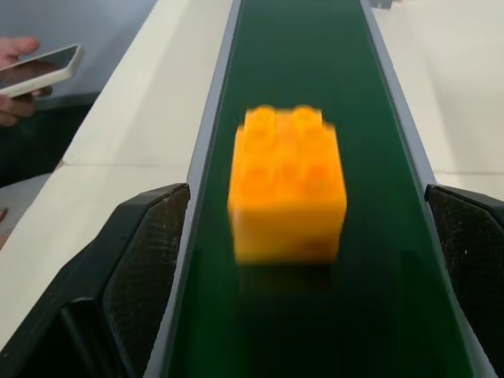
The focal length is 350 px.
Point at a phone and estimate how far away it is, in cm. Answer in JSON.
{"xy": [35, 71], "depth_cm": 41.3}
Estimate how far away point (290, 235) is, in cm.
9.5
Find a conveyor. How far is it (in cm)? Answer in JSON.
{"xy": [298, 31], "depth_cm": 20.0}
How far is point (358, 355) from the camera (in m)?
0.086
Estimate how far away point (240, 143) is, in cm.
10.4
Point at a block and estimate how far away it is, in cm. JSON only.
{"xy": [287, 185], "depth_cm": 9.2}
